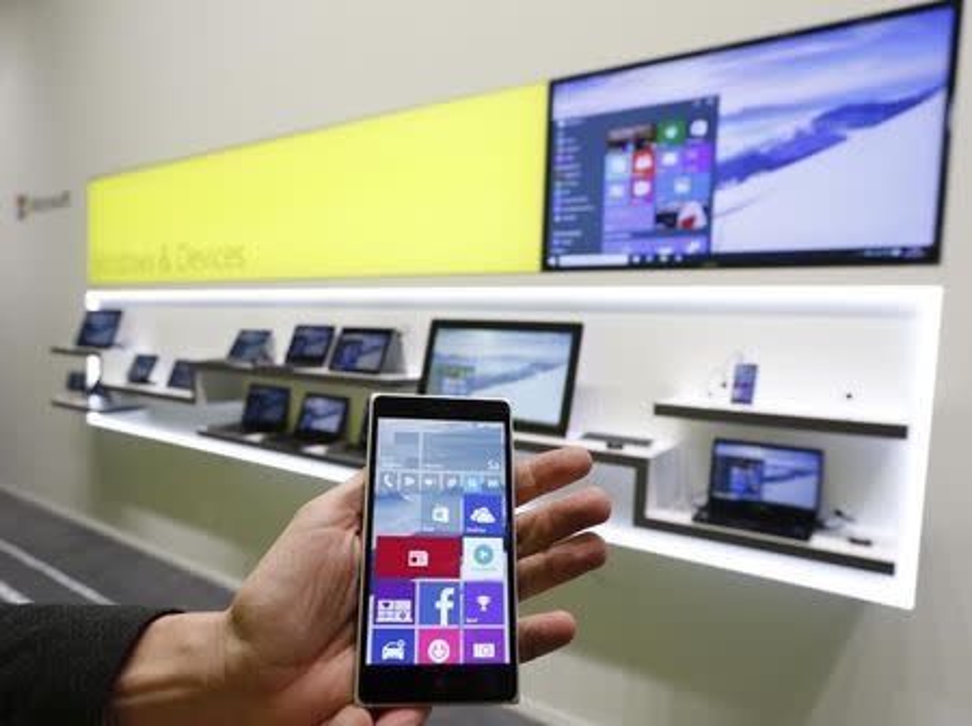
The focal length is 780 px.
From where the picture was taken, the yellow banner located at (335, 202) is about 348 cm away.
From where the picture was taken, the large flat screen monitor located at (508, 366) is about 287 cm away.
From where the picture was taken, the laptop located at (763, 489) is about 244 cm away.
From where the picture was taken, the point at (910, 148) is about 217 cm away.
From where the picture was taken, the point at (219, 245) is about 399 cm away.
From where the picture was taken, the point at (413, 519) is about 159 cm away.
